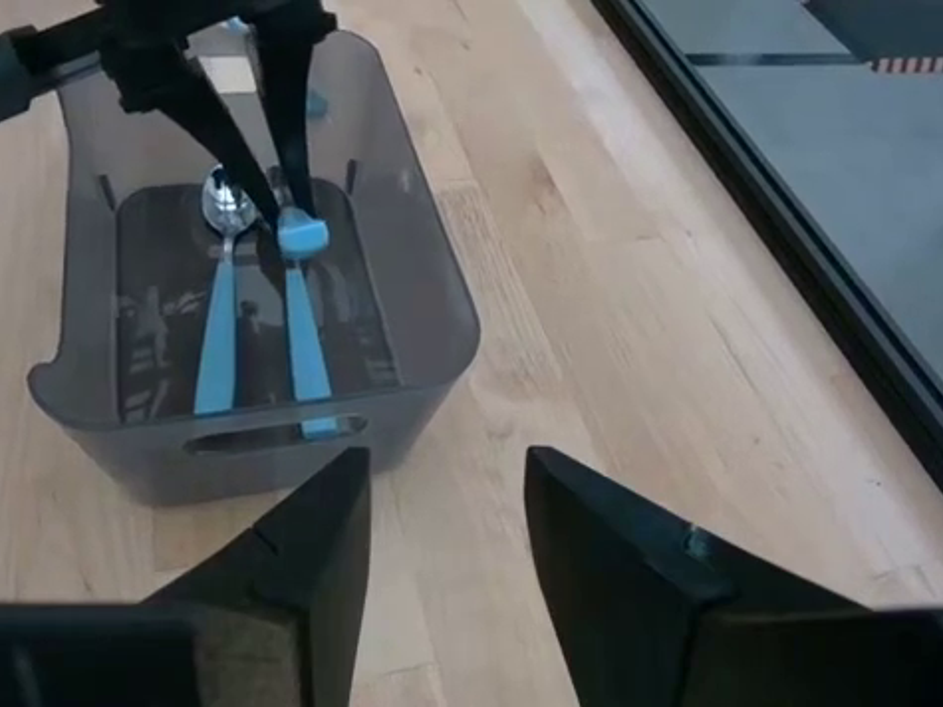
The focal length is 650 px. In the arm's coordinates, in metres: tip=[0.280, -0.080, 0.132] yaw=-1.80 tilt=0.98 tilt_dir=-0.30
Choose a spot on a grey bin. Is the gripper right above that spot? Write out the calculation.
Grey bin: at (396, 316)
Going straight down, the gripper lands at: (371, 649)
Gap right in the picture ≈ 0.007 m
Gap up in the picture ≈ 0.139 m
Picture right, in the arm's axes = (cos(yaw), sin(yaw)) = (cos(-1.80), sin(-1.80)) = (-0.227, -0.974)
Picture up, in the arm's axes = (-sin(yaw), cos(yaw)) = (0.974, -0.227)
Move = gap right × picture right + gap up × picture up = 0.007 × (-0.227, -0.974) + 0.139 × (0.974, -0.227) = (0.134, -0.038) m
New position = tip + move = (0.280, -0.080) + (0.134, -0.038) = (0.414, -0.118) m
Distance to move = √(0.134² + (-0.038)²) = 0.139 m
Lined up (within 0.02 m)? 0.139 ≥ 0.02, so no
